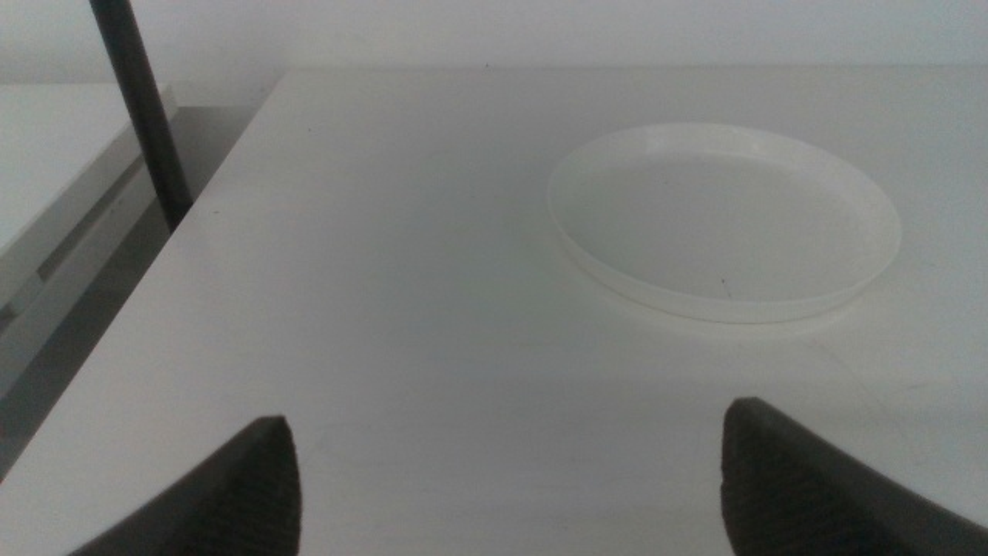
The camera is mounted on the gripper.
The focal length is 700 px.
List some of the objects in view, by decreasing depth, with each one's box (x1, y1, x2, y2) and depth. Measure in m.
- black metal pole: [90, 0, 193, 230], 0.406 m
- white round plastic tray: [548, 124, 902, 323], 0.396 m

